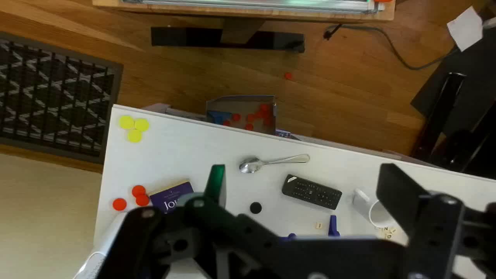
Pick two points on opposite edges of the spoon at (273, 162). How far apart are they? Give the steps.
True size ≈ 18.8 cm
Endpoints: (239, 166), (309, 159)
Size in the image = sqrt((309 - 239)^2 + (166 - 159)^2) = 70 px
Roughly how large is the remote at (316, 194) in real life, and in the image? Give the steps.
True size ≈ 15.6 cm
Endpoints: (283, 183), (338, 201)
Size in the image = sqrt((338 - 283)^2 + (201 - 183)^2) = 58 px
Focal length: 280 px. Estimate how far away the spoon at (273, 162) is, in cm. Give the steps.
Distance = focal length * true size / size in the image = 280 * 18.8 / 70 = 75.2 cm
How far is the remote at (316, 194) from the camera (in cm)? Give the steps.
Distance = focal length * true size / size in the image = 280 * 15.6 / 58 = 75.3 cm
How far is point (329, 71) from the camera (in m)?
1.434
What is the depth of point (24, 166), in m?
1.223
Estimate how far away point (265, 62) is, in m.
1.385
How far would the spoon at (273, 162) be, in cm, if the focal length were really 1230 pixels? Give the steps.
Distance = focal length * true size / size in the image = 1230 * 18.8 / 70 = 330.3 cm
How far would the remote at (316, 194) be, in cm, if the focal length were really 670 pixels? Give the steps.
Distance = focal length * true size / size in the image = 670 * 15.6 / 58 = 180.2 cm
